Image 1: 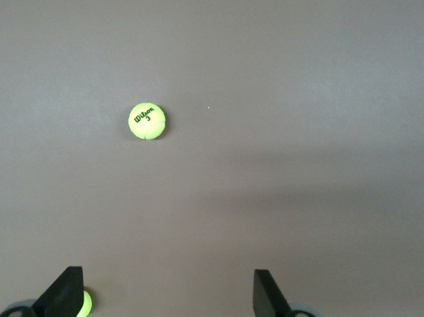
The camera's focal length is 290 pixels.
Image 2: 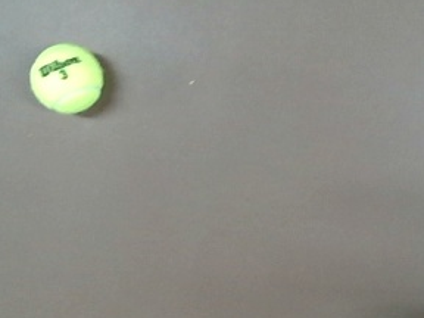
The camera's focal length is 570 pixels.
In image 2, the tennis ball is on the left.
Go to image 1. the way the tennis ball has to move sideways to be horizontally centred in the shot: right.
